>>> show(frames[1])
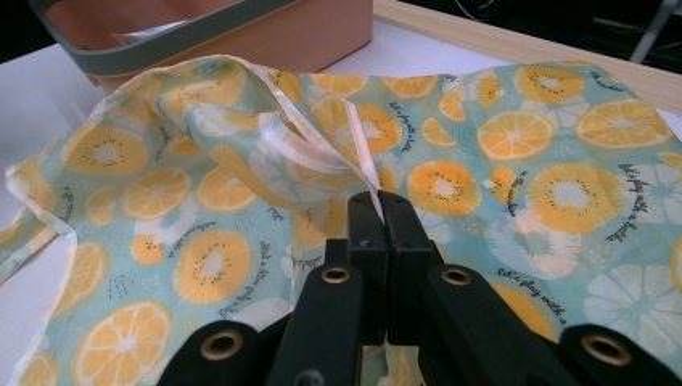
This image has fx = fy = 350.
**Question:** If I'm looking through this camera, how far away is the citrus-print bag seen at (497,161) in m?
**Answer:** 0.236 m

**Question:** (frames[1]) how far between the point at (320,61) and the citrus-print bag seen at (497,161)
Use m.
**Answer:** 0.187 m

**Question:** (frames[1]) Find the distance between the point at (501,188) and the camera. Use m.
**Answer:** 0.222 m

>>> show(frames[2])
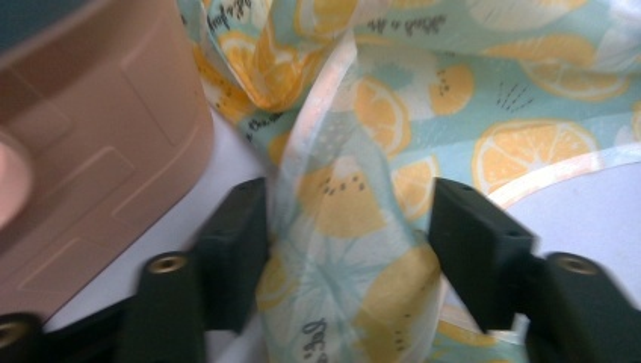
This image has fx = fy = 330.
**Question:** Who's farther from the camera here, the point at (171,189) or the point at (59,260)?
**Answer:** the point at (171,189)

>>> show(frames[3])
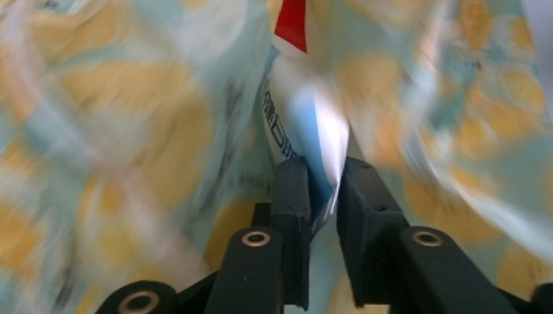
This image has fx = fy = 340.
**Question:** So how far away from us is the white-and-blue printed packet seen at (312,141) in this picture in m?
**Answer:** 0.098 m

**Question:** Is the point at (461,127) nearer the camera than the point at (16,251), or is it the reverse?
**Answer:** the point at (16,251)

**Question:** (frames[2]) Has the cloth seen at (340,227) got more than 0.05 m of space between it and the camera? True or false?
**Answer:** true

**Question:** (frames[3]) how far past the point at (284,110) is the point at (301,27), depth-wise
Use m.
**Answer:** 0.059 m

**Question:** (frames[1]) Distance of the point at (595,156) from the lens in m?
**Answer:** 0.211 m

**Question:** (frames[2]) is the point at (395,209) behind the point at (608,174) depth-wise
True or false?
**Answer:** false

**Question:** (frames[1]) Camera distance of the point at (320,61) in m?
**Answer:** 0.330 m

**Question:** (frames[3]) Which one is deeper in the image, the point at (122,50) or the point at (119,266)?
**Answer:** the point at (122,50)

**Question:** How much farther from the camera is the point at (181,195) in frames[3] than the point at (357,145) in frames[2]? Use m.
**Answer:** 0.041 m

